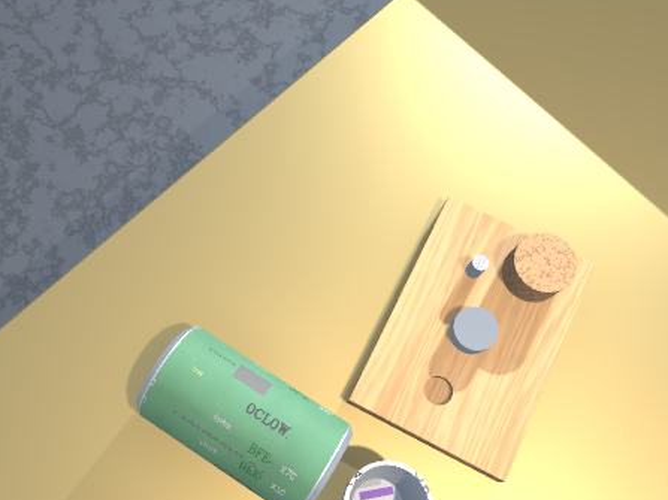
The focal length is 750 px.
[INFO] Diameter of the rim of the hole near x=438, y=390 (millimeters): 19
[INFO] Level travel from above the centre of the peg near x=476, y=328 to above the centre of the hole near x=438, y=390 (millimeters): 45
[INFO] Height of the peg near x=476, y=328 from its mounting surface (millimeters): 15
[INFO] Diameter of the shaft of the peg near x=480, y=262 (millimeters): 11
